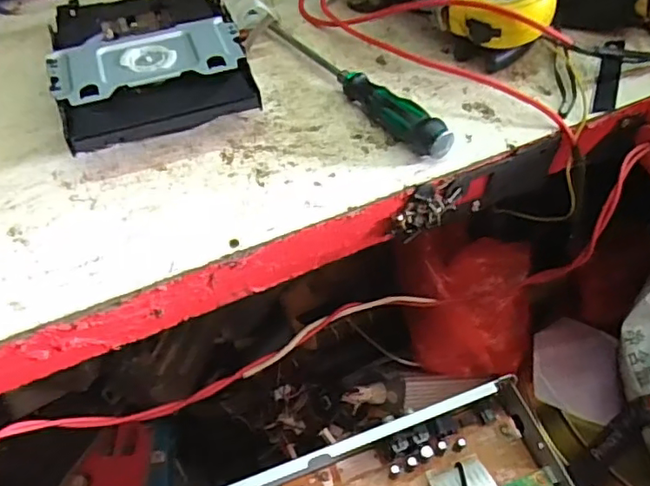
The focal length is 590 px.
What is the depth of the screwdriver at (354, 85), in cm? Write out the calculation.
Edges: (268, 27), (450, 148)
Physical size across the line of sight ≈ 16.5 cm
Size in pixels = √((450 − 268)² + (148 − 27)²) = 219 px
Distance from the camera = focal length × physical size / size in pixels = 590 × 16.5 / 219 = 44.5 cm
